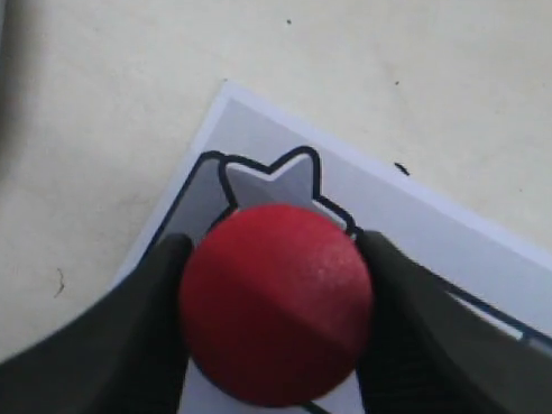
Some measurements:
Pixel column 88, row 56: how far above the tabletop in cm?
about 0.0 cm
